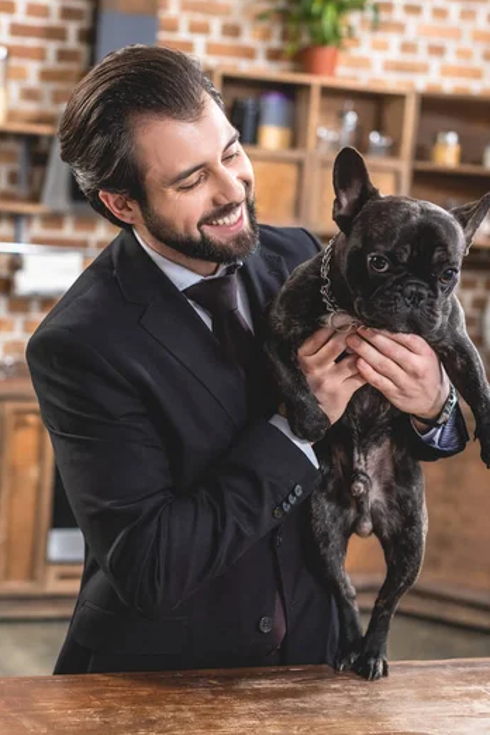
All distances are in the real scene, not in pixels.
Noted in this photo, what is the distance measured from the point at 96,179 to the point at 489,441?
0.78m

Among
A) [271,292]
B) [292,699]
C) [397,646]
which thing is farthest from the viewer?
[397,646]

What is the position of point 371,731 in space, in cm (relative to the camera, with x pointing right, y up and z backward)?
(18, -52, -157)

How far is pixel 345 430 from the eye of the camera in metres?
1.89

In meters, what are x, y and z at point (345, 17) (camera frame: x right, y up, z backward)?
(0.47, 1.64, -5.14)

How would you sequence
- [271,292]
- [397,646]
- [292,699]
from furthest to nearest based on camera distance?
[397,646], [271,292], [292,699]

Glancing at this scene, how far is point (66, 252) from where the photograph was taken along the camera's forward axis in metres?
4.83

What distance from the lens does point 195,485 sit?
1815 millimetres

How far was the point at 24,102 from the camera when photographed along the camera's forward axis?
4.86 m

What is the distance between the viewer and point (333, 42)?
16.3ft

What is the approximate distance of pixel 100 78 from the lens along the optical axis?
1744 millimetres

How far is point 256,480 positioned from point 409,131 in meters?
3.59

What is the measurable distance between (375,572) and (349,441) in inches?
121

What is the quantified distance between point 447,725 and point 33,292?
11.3 ft

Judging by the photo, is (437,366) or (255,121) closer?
(437,366)

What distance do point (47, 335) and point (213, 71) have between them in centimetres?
332

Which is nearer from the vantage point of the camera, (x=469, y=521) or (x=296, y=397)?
(x=296, y=397)

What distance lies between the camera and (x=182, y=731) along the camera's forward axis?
1533mm

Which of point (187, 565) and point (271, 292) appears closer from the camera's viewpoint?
point (187, 565)

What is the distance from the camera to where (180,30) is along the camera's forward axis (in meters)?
5.00

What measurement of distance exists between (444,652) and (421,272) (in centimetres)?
310

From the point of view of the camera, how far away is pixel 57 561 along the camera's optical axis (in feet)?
14.6

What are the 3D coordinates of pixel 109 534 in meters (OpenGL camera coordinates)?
(-0.21, -0.26, -1.70)
